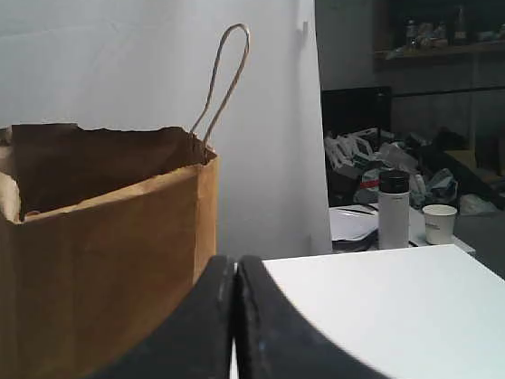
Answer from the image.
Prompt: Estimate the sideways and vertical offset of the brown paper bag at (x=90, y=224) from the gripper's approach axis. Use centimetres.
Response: left: 7.7 centimetres, then down: 3.2 centimetres

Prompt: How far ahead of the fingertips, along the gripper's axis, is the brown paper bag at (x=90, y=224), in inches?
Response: 4.9 inches

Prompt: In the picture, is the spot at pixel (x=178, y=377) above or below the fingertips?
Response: below

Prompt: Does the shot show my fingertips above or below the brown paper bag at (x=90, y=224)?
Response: below

